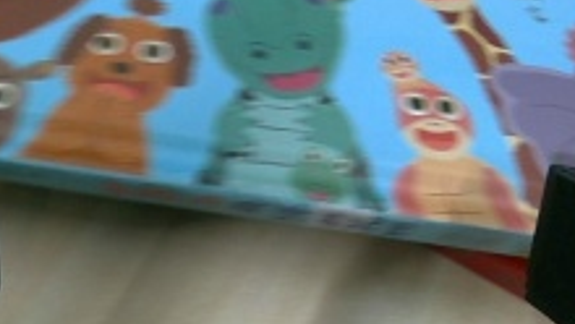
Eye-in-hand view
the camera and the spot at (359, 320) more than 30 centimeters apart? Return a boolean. false
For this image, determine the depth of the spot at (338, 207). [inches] 4.1 inches
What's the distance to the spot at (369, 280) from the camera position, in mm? 142 millimeters
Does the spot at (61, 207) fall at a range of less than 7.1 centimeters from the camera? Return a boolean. false
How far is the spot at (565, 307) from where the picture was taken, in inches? 3.5 inches
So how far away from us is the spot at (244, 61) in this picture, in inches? 4.7 inches
